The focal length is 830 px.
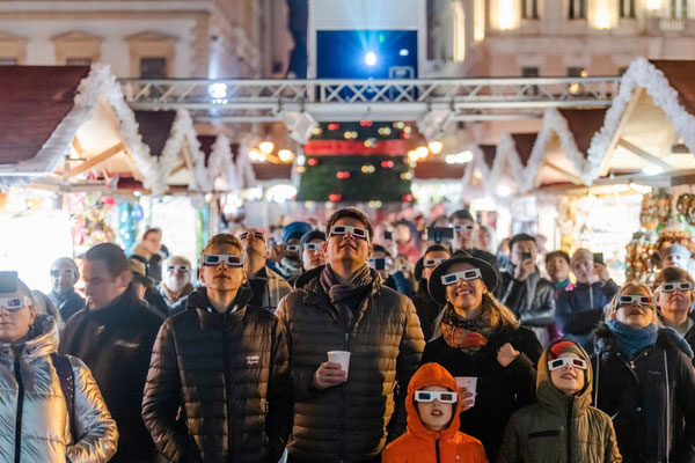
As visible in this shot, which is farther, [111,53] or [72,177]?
[111,53]

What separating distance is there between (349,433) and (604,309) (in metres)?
2.72

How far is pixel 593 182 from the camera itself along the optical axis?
39.7 feet

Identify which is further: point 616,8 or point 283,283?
point 616,8

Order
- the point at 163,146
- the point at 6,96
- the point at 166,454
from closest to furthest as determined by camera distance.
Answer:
the point at 166,454 → the point at 6,96 → the point at 163,146

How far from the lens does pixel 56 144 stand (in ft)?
28.2

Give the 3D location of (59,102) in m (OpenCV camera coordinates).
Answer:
(-3.27, -1.47, 9.42)

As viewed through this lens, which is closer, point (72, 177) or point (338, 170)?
point (72, 177)

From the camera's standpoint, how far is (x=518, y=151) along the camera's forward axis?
16.7 m

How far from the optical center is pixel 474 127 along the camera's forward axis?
133 feet

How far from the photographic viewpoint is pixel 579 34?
126ft

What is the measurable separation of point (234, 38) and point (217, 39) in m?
6.17

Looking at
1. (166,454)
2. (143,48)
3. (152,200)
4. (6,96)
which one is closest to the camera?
(166,454)

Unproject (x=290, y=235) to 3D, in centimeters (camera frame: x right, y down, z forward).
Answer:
(-54, 4, 782)

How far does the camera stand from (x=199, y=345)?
3.84m

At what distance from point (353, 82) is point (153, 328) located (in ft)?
47.6

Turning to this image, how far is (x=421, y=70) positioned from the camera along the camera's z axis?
918 inches

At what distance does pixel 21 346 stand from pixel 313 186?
37.5m

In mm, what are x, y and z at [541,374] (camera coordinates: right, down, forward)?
(944, 696, 4031)

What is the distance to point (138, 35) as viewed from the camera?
3725 cm

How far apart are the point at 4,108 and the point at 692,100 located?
7685 millimetres

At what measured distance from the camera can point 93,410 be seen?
11.9 feet

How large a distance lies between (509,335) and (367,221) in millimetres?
932
